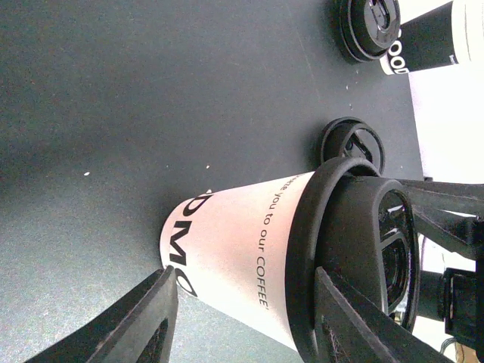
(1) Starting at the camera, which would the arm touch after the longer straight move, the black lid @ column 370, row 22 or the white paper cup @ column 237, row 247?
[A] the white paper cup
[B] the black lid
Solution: [B]
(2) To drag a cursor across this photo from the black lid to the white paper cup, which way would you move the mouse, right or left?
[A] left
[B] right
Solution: [A]
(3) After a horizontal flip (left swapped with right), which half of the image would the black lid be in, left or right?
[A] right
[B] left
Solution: [B]
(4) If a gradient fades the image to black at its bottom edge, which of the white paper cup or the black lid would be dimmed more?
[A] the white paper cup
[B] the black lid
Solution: [A]
